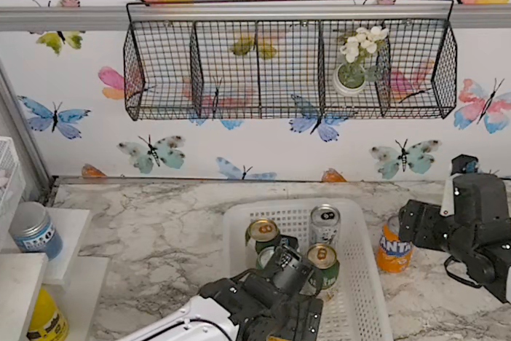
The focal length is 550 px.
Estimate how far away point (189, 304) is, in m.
0.599
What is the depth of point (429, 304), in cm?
103.3
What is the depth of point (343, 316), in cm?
101.0
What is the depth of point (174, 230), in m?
1.149
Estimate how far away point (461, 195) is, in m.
0.712
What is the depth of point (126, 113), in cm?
92.1
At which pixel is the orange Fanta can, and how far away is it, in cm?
(394, 254), 102.3 cm
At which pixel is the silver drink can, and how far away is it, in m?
(325, 218), 0.975 m
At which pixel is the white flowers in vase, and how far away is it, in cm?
(360, 48), 90.5 cm
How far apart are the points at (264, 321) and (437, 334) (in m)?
0.479
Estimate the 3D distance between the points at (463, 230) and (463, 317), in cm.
31.8
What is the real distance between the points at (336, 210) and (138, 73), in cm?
44.3
